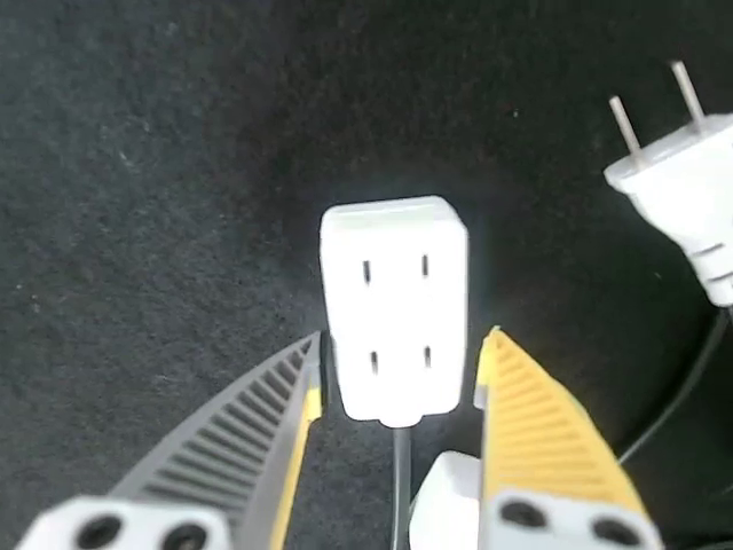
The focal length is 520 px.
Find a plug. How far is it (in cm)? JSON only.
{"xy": [393, 254], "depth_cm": 10.3}
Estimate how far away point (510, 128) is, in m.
0.112
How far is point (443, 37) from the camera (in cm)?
10.5
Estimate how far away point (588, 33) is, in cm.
10.4
